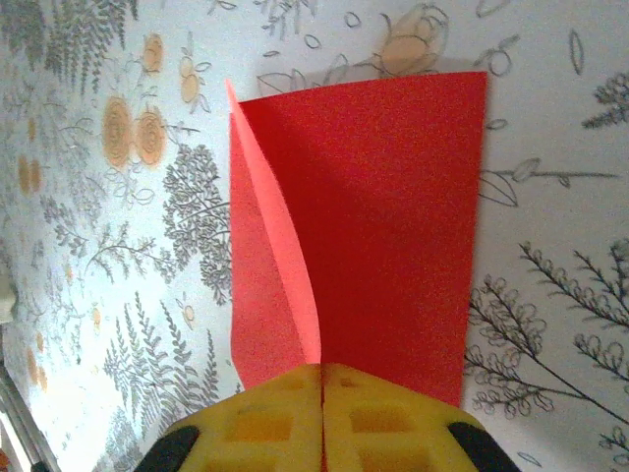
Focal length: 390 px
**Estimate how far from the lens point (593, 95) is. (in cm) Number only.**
7.5

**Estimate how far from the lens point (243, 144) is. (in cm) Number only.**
13.9

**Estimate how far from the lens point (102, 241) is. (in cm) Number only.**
24.6

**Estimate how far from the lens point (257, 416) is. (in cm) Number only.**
7.0

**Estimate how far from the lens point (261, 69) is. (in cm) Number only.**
13.6

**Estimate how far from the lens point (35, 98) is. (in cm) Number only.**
31.6

